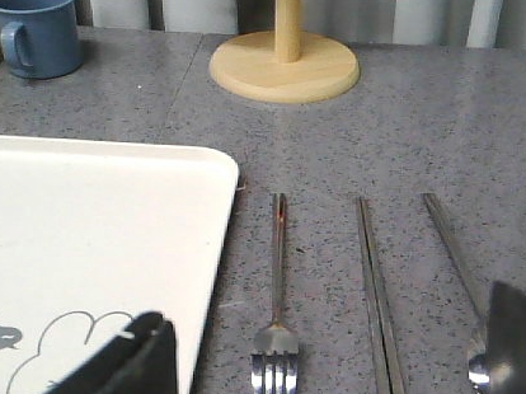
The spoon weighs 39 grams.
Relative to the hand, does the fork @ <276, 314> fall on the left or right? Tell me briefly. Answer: Left.
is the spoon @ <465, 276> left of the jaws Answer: no
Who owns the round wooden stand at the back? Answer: I can't tell from the photo who owns the wooden stand.
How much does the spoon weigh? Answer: 39 grams
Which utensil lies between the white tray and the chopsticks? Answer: The fork lies between the white tray and the chopsticks.
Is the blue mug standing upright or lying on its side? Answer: Standing upright
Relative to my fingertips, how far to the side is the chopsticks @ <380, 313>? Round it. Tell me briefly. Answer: 3 cm right, approximately.
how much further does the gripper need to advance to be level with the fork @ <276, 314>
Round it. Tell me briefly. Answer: About 21 cm along the axis.
